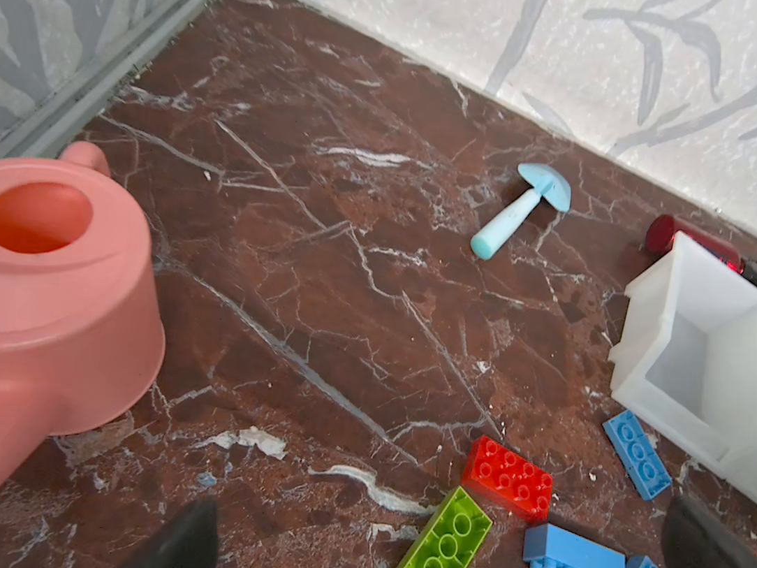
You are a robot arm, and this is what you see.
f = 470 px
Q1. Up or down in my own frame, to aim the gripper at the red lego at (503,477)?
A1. Down.

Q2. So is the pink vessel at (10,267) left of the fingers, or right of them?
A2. Left.

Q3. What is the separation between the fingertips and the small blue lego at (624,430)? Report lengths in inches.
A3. 14.8 in.

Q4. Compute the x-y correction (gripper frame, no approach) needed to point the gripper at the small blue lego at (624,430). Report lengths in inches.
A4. Right 6.7 in / down 9.0 in.

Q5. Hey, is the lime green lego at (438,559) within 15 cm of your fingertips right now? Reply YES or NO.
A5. NO.

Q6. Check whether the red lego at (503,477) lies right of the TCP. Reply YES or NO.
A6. YES.

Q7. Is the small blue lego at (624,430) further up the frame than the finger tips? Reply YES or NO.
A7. YES.

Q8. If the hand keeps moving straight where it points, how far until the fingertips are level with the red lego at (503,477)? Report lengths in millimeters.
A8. 178 mm.

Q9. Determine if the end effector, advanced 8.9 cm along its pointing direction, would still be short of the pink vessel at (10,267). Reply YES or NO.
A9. YES.

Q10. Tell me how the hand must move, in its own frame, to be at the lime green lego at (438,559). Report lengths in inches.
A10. Right 0.1 in / down 8.1 in / forward 5.0 in.

